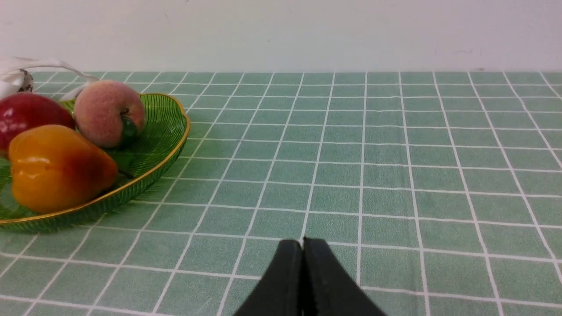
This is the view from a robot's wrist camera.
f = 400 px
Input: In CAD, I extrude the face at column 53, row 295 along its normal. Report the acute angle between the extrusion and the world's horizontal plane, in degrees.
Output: 90
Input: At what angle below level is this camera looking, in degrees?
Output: 35
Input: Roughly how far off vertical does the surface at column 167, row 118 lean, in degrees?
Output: 42
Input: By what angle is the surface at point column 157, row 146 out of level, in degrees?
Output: 8
